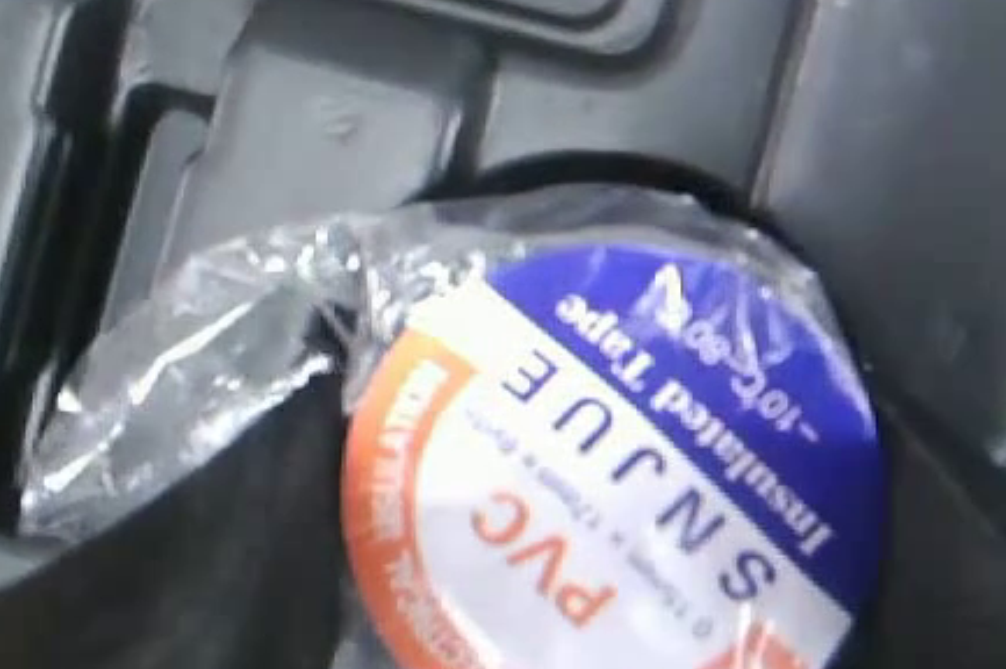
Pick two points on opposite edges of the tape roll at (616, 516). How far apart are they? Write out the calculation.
Actual size ≈ 4.4 cm
Opposite edges: (345, 482), (880, 520)
Size in pixels = sqrt((880 - 345)^2 + (520 - 482)^2) = 536 px
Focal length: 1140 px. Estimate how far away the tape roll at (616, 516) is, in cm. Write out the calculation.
Distance = focal length * actual size / size in pixels = 1140 * 4.4 / 536 = 9.4 cm
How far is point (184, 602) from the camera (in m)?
0.073
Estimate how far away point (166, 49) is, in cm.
13.0
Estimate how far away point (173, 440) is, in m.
0.112
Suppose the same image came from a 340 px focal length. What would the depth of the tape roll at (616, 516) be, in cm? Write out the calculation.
Distance = focal length * actual size / size in pixels = 340 * 4.4 / 536 = 2.8 cm
